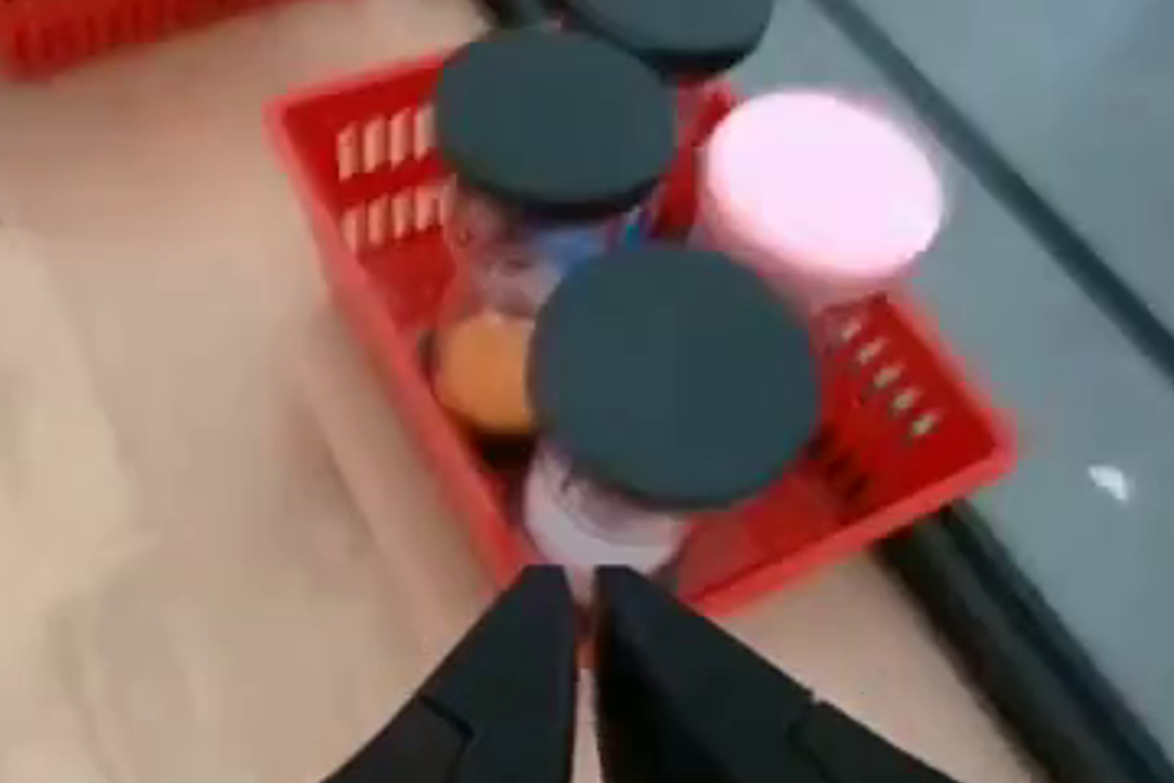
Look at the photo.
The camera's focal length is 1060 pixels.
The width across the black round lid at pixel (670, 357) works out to 4.4 cm.
